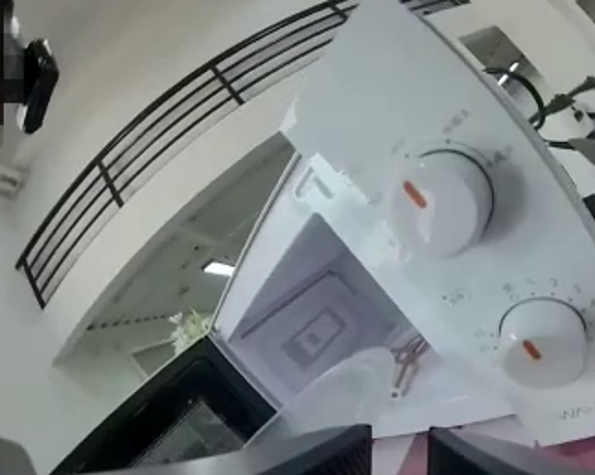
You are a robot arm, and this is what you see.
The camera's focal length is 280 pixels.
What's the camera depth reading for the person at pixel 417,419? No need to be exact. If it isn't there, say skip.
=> skip
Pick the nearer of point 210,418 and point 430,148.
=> Point 430,148.
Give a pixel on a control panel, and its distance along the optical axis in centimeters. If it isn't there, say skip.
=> 498,278, 9 centimeters
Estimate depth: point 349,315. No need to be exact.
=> 54 centimeters.
